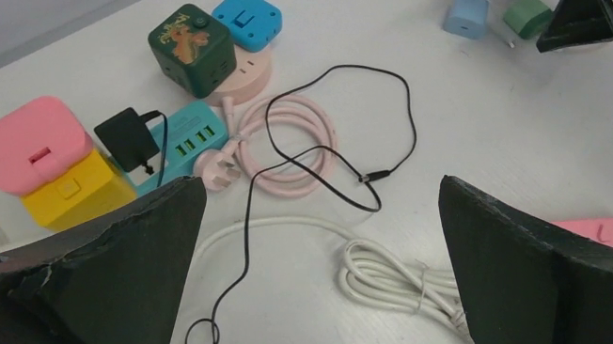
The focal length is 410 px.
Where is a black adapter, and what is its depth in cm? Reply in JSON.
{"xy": [128, 139], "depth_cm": 32.5}
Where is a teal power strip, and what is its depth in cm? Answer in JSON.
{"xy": [192, 141], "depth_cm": 37.1}
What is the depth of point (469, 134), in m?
0.429
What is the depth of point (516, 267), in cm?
8.9
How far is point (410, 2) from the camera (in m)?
0.506
